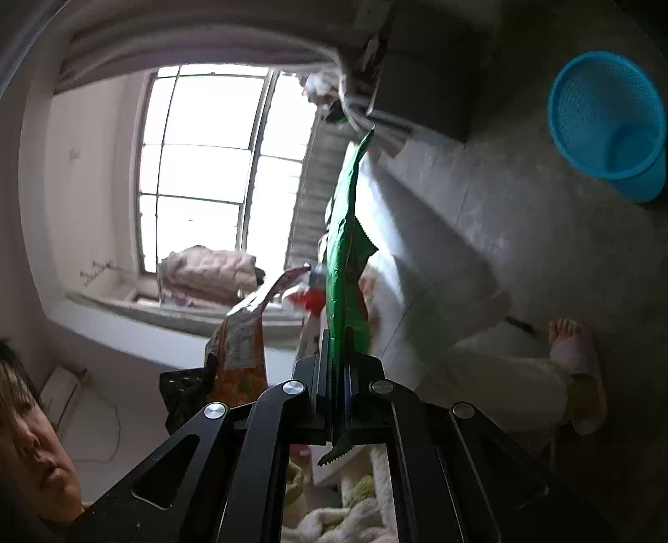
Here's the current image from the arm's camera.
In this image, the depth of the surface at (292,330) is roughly 170 centimeters.
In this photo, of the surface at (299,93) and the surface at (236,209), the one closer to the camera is the surface at (299,93).
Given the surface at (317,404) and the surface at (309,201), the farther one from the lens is the surface at (309,201).
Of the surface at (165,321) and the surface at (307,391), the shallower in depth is the surface at (307,391).
